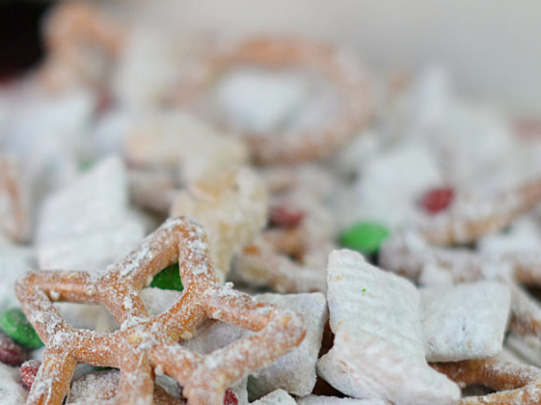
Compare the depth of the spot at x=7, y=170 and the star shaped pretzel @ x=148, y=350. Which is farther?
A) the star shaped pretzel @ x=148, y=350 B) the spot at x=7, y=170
B) the spot at x=7, y=170
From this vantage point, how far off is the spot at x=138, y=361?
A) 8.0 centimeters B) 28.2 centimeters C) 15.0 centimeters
C) 15.0 centimeters
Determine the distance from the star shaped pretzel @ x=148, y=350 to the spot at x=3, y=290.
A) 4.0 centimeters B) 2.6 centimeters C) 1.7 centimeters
A) 4.0 centimeters
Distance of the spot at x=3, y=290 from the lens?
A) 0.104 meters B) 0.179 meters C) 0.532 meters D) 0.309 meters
B) 0.179 meters
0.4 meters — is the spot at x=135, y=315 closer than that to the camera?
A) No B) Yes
B) Yes
